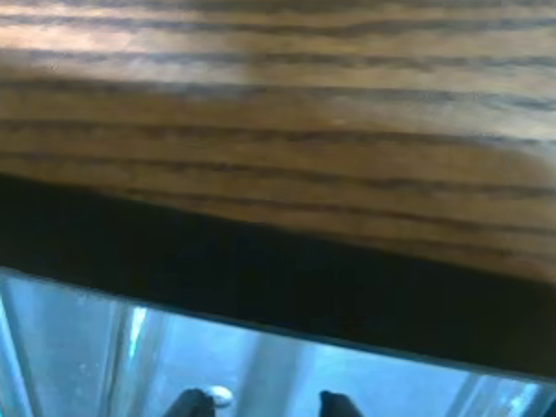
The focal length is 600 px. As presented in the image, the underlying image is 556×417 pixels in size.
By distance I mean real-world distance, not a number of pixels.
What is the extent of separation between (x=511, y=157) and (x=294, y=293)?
55 mm

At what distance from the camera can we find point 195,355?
15.7 cm

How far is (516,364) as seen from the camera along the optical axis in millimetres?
98

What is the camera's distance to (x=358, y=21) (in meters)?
0.118

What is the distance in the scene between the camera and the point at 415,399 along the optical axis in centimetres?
15.4

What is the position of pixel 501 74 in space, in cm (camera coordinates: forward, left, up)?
(12.0, -4.4, 2.6)

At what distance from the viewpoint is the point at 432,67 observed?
120mm

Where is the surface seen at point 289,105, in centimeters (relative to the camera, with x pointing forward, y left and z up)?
(12.7, -0.2, 2.1)

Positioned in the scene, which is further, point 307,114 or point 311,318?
point 307,114

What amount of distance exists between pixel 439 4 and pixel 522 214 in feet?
0.159

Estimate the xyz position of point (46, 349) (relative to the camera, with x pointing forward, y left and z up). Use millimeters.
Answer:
(163, 64, -39)

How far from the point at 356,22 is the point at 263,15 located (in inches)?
0.72

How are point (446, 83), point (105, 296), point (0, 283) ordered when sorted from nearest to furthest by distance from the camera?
point (105, 296), point (446, 83), point (0, 283)

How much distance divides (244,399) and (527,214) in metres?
0.086

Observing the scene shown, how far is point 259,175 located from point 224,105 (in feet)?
0.056

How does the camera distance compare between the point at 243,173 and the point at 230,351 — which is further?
the point at 230,351

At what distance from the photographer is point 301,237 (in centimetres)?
13.7

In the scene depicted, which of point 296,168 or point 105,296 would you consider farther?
point 296,168

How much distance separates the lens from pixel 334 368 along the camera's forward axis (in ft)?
0.502

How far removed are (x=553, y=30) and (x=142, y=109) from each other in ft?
0.276

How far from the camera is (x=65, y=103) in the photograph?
0.133m

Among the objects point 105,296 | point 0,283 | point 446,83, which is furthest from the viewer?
point 0,283

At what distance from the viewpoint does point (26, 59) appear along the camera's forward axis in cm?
13.0
